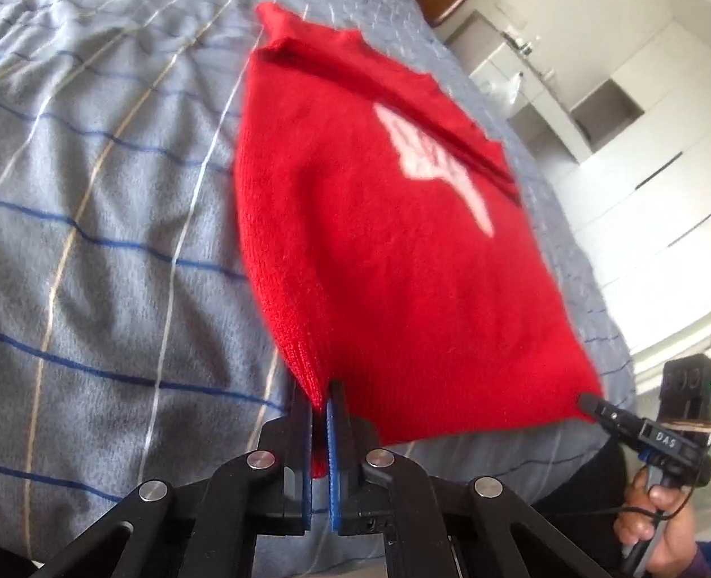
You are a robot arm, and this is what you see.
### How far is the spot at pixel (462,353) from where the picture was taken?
about 7.7 in

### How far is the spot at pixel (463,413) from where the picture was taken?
about 7.3 in

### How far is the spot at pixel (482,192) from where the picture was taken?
about 13.1 in

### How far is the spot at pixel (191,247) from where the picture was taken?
about 5.0 in

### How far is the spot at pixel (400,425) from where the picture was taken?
about 6.1 in

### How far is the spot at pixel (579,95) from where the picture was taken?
about 76.9 in

